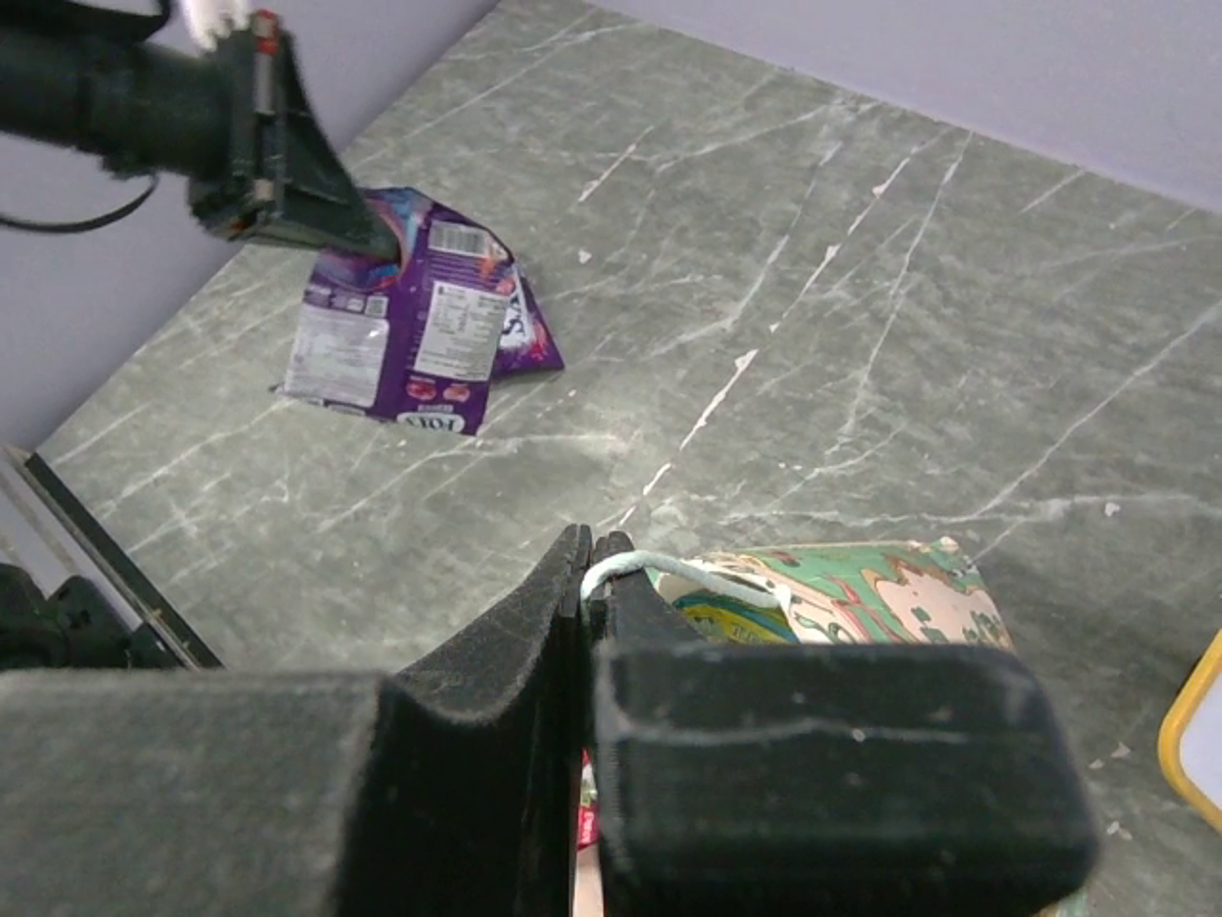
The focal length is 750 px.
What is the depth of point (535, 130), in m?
0.73
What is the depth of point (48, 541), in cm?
63.6
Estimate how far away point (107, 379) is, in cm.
74.2
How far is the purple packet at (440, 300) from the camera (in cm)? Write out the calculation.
Actual span ≈ 13.4 cm
Opposite edges: (409, 423), (463, 216)
Span in the image = √((463 - 409)² + (423 - 216)²) = 214 px
Depth = focal length · actual span / span in the image = 750 · 13.4 / 214 = 47.0 cm
